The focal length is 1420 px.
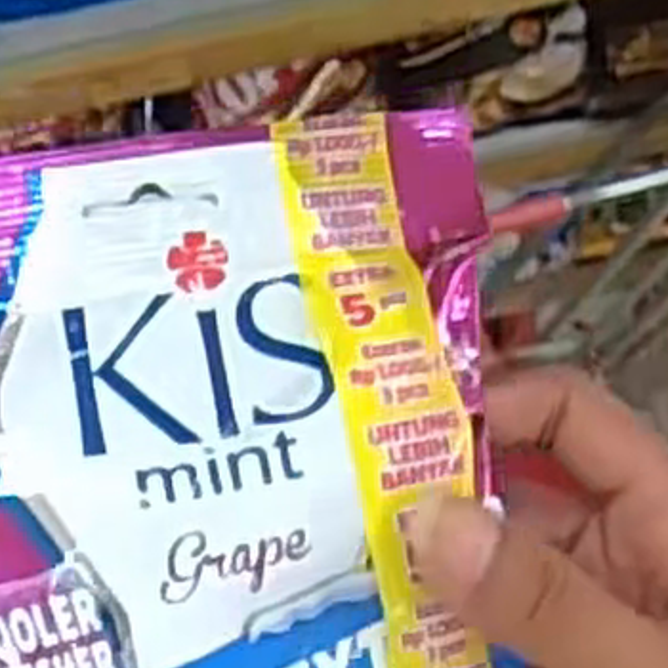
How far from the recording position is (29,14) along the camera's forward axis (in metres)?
0.707

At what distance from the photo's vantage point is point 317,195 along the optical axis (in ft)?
0.966

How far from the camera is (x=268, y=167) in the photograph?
291mm

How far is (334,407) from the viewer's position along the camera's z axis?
0.902ft

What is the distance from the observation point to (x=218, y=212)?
288 millimetres

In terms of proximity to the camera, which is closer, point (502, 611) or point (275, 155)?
point (502, 611)

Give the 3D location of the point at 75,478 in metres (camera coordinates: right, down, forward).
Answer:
(-0.049, 0.027, 0.265)

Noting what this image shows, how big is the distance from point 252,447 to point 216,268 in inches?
1.51

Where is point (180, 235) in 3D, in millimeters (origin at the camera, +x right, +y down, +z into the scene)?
(-31, -20, 285)

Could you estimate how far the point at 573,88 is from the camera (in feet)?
2.951

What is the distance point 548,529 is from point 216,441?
84mm

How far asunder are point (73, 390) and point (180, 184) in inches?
1.90

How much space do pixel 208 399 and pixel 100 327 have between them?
26mm

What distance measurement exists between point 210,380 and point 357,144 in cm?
6.1

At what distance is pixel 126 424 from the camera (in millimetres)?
272

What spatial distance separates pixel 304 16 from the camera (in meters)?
0.721

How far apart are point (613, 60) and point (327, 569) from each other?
0.690 meters

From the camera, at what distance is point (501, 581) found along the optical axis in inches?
10.31

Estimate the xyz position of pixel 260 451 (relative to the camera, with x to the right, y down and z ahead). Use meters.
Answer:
(-0.014, 0.023, 0.272)
